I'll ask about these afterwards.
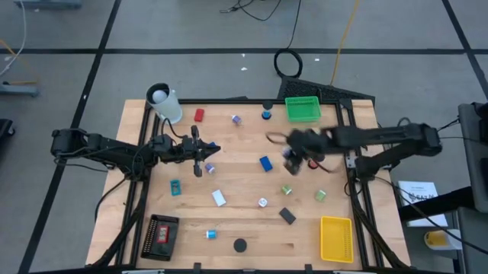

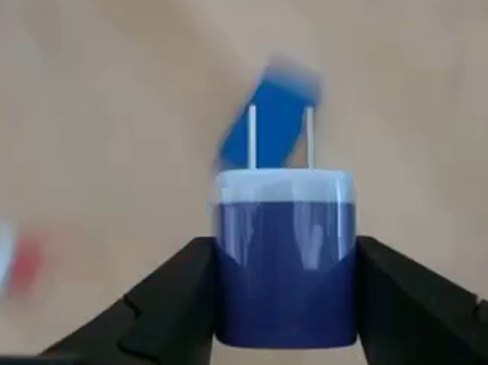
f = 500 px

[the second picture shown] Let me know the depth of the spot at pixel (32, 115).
That's 31.2 cm.

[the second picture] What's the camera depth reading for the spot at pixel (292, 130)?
I'd estimate 27.2 cm.

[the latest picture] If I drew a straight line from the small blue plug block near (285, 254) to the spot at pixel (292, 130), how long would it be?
18.5 cm or so.

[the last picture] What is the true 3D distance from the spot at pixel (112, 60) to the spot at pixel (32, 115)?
6.2 cm or so.

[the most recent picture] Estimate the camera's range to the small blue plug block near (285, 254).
The camera is 9.3 cm from the small blue plug block near (285, 254).

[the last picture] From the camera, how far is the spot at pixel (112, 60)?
About 31.1 cm.

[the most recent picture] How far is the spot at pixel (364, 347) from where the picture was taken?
Maybe 9.7 cm.

